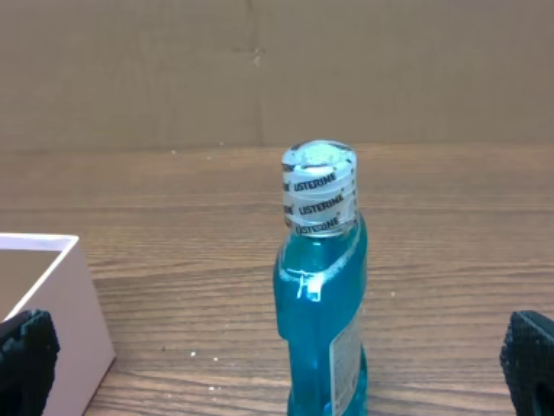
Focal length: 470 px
L/R offset to the mouthwash bottle seen at (321, 267) from the tips?
1.9 centimeters right.
Along the tool's pointing axis, how far past the tip is the mouthwash bottle seen at (321, 267)?
A. 8.7 centimeters
B. 17.8 centimeters
C. 36.4 centimeters
A
